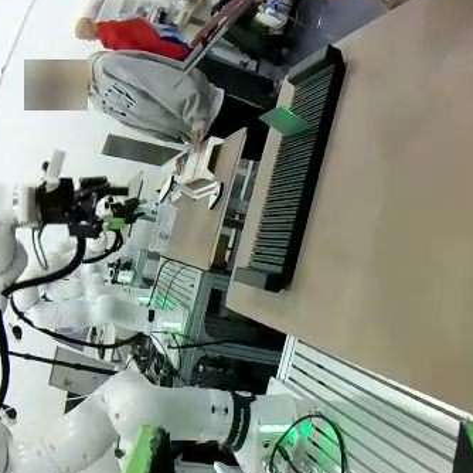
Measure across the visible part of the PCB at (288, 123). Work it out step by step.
Real span ≈ 7.5 cm
Edges: (270, 110), (300, 132)
Span in pixels = √((300 − 270)² + (132 − 110)²) = 37 px
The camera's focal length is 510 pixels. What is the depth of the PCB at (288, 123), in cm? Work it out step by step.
Distance from the camera = focal length × real span ÷ span in pixels = 510 × 7.5 ÷ 37 = 103.4 cm
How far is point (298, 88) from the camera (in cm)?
103.7
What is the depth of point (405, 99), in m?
0.706
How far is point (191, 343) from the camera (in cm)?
206.3
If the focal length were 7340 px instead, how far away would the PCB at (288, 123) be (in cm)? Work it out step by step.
Distance from the camera = focal length × real span ÷ span in pixels = 7340 × 7.5 ÷ 37 = 1487.8 cm
